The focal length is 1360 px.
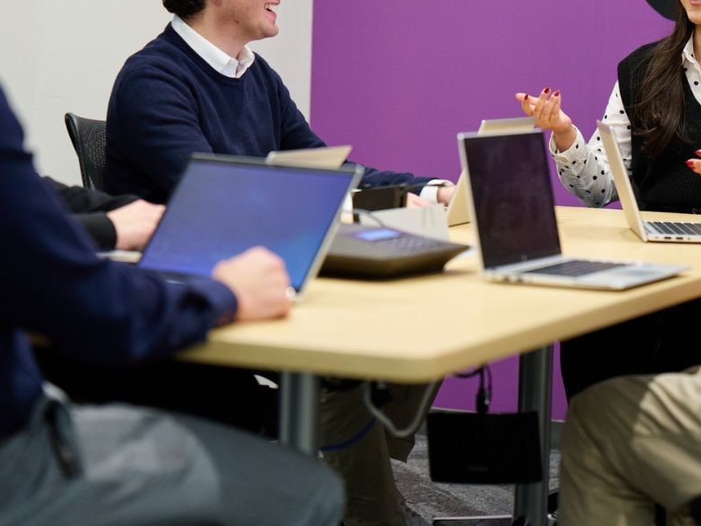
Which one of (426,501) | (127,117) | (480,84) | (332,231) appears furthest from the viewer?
(480,84)

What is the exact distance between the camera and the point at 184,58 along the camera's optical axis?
321cm

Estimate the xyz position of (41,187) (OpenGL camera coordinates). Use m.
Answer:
(-0.32, 0.08, -1.42)

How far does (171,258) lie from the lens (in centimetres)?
191

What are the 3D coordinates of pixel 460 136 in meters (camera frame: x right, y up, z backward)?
(0.17, 0.20, -2.11)

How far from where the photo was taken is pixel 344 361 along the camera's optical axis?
4.91 ft

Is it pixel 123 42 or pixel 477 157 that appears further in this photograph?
pixel 123 42

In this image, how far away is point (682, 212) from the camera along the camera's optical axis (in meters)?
3.52

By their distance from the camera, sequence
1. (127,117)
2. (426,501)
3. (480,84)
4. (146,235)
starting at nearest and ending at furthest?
(146,235), (127,117), (426,501), (480,84)

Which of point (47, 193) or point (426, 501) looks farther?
point (426, 501)

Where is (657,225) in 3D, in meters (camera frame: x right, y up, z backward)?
(0.66, 0.08, -2.92)

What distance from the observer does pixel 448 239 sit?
2403 millimetres

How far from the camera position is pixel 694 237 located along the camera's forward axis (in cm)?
270

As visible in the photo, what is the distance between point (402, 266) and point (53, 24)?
6.98ft

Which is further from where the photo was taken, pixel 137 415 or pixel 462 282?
pixel 462 282

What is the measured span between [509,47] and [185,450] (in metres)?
3.19

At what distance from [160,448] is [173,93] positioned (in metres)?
1.66

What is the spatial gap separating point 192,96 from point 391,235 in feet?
3.64

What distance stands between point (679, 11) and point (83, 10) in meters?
1.69

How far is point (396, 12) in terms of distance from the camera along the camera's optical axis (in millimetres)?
4688

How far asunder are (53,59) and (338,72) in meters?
1.27

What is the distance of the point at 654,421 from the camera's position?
191 cm

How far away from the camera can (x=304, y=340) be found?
1.56 m
